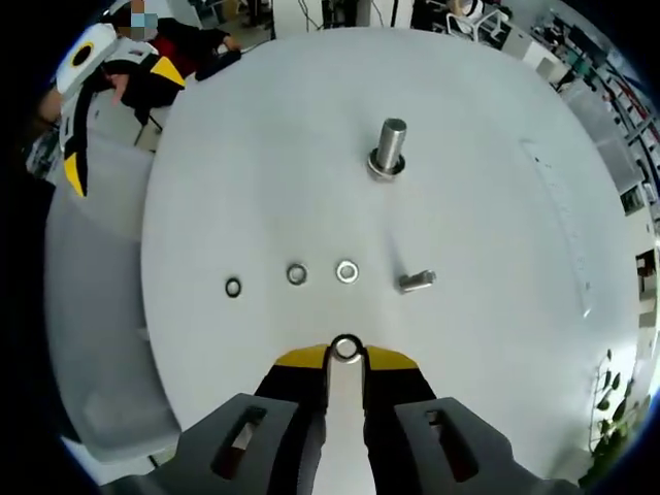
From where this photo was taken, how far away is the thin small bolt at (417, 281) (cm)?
~14.2 cm
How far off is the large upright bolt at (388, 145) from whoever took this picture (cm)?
~15.8 cm
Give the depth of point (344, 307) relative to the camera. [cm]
~17.8 cm
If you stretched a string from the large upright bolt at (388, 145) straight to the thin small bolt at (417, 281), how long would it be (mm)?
~107 mm
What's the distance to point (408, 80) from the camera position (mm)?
~245 mm
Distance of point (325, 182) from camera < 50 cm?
yes
